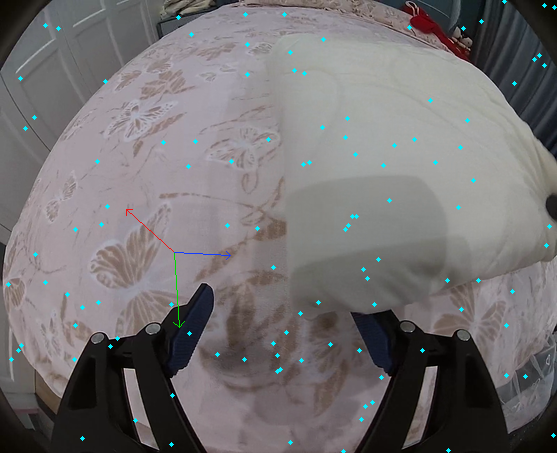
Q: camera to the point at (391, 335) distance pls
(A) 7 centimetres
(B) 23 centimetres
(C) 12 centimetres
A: A
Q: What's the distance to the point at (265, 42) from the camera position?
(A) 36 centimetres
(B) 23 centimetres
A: A
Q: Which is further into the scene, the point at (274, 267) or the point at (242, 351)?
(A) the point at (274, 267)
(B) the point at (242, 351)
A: A
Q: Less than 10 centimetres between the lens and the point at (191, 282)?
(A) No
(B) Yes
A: A
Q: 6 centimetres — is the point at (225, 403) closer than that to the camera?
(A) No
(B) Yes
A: A
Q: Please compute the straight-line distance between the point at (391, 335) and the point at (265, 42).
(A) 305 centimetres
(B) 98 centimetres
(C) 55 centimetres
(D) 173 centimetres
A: C
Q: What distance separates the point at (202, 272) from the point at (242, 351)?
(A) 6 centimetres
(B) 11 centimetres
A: A
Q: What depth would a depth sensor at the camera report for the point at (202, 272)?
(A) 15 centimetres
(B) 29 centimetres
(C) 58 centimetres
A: A
